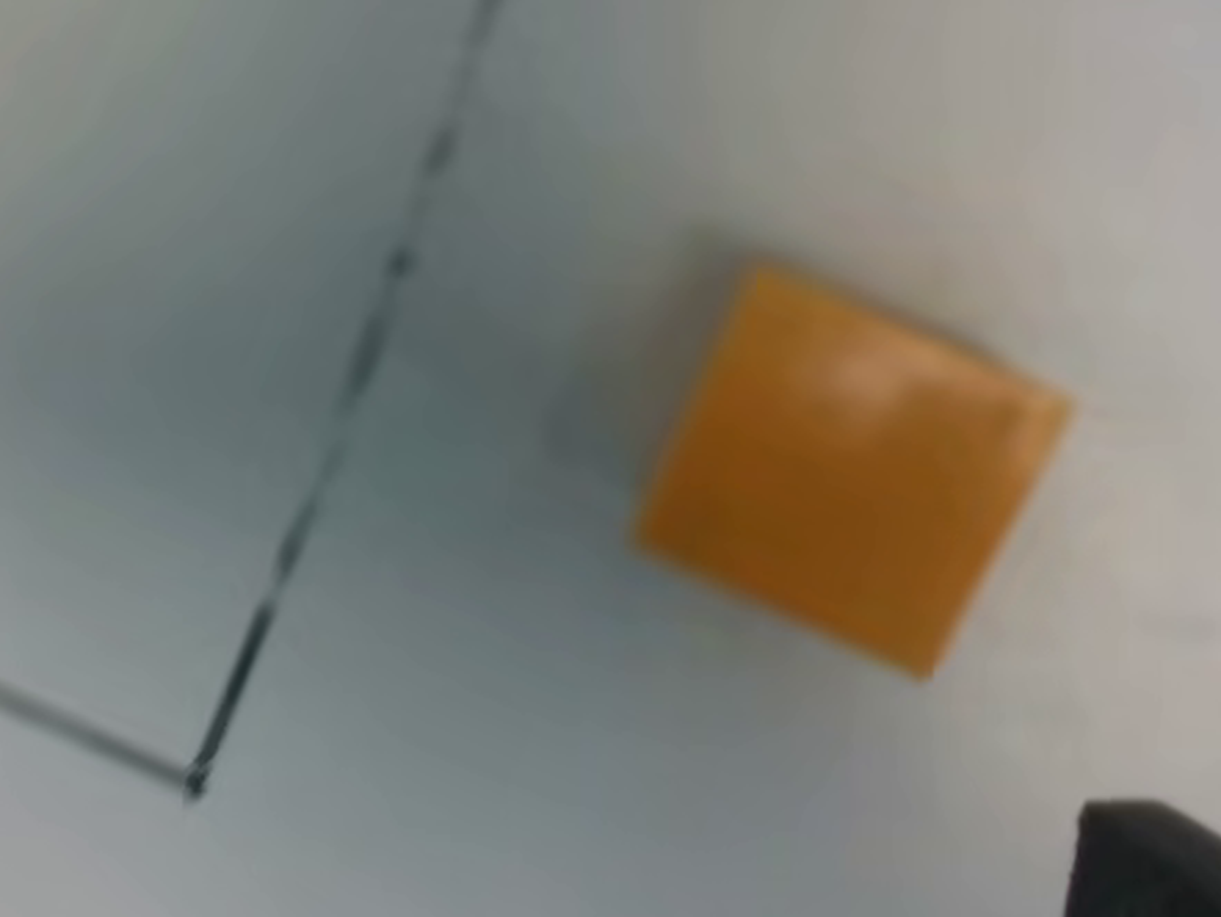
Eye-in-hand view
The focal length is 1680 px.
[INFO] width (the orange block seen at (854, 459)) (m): 0.042
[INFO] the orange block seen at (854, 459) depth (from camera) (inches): 8.4
